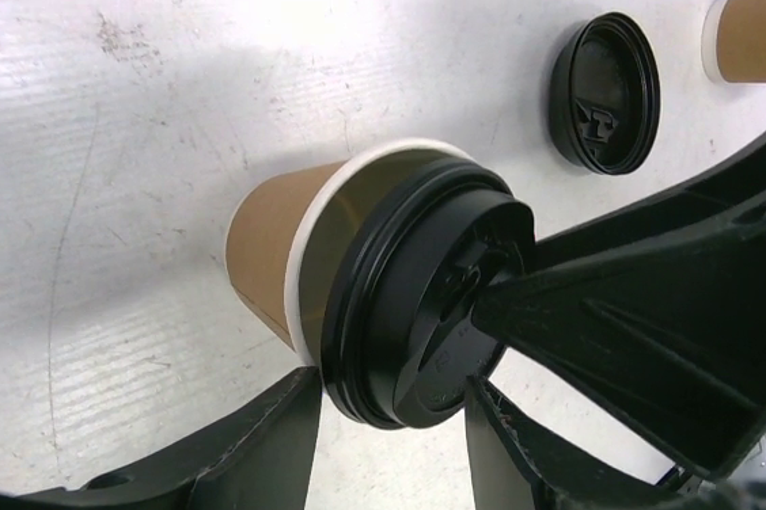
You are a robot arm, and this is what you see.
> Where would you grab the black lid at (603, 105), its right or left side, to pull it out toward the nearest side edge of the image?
right
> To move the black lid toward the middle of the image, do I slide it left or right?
left
